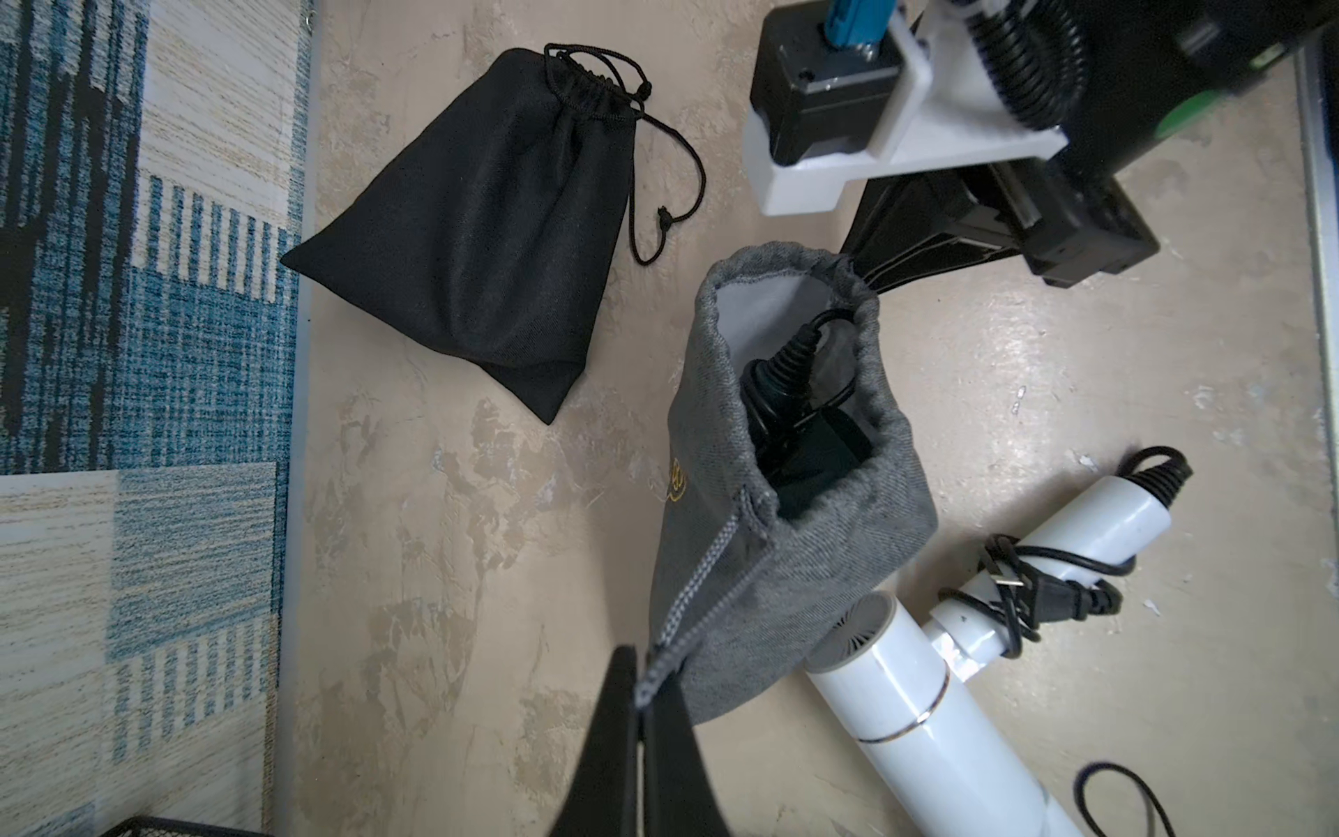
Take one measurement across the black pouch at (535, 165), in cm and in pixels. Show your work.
Physical size ≈ 26.0 cm
Edge pixels: (416, 340), (613, 52)
Size in the image = √((613 - 416)² + (340 - 52)²) = 349 px
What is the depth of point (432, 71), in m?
0.41
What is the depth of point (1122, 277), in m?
0.28
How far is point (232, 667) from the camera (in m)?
0.40
